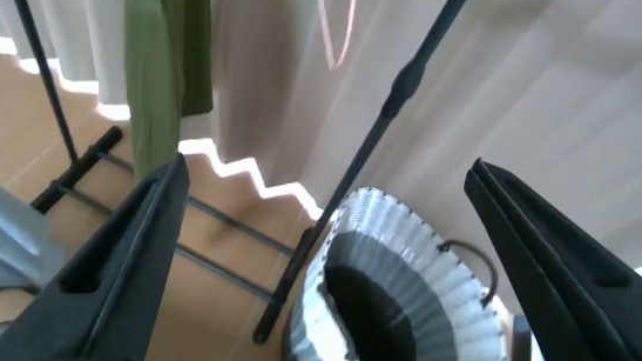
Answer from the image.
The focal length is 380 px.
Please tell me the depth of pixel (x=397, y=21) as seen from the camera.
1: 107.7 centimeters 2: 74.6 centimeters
2
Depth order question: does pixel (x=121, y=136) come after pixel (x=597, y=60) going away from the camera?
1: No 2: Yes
2
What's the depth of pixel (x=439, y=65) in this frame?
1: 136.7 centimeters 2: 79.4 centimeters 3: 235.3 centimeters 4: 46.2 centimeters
2
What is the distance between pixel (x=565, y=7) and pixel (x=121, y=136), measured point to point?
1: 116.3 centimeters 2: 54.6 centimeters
1
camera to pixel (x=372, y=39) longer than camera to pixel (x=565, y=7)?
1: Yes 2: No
1
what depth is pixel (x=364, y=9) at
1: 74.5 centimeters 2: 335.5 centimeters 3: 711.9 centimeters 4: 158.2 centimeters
1
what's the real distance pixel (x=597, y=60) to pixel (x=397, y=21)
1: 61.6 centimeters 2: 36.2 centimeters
2
